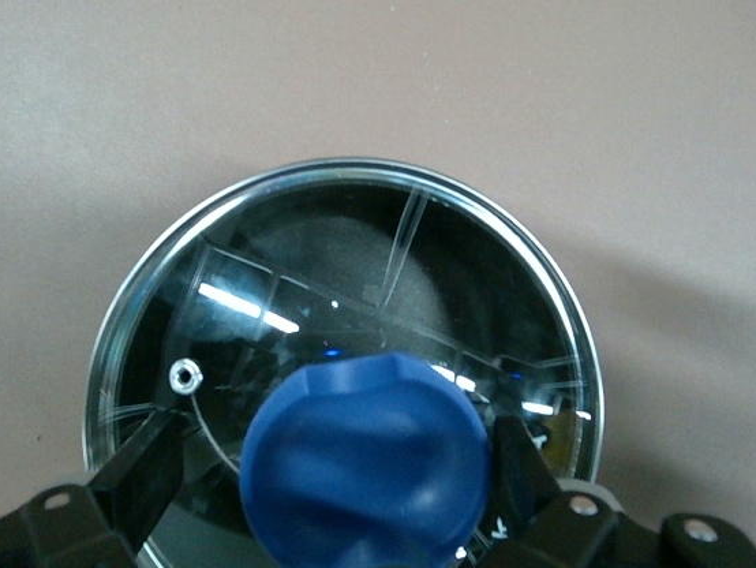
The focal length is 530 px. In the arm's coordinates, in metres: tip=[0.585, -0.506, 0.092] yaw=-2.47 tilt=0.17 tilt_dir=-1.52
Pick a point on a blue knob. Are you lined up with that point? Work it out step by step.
Blue knob: at (365, 460)
Spot straight below the gripper: (338, 446)
Gap right in the picture ≈ 0.006 m
Gap up in the picture ≈ 0.007 m (as if seen from straight overhead; perspective puts the point's pixel below the landing spot)
Picture right, in the arm's axes = (cos(yaw), sin(yaw)) = (cos(-2.47), sin(-2.47)) = (-0.783, -0.622)
Picture up, in the arm's axes = (-sin(yaw), cos(yaw)) = (0.622, -0.783)
Move = gap right · picture right + gap up · picture up = 0.006 · (-0.783, -0.622) + 0.007 · (0.622, -0.783) = (0.000, -0.009) m
Target = tip + move = (0.585, -0.506) + (0.000, -0.009) = (0.585, -0.515) m
Distance to move = √(0.000² + (-0.009)²) = 0.009 m
Lined up (within 0.02 m)? 0.009 < 0.02, so yes
